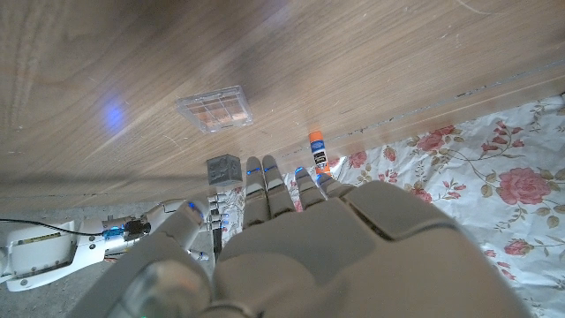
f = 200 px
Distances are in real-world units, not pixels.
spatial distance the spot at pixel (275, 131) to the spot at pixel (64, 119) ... 26.3 cm
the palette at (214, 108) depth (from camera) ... 22.6 cm
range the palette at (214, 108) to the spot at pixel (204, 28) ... 9.4 cm
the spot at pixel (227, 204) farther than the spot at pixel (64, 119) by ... 81.8 cm
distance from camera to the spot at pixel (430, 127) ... 53.8 cm
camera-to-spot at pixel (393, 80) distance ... 25.8 cm
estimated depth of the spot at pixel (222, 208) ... 104.2 cm
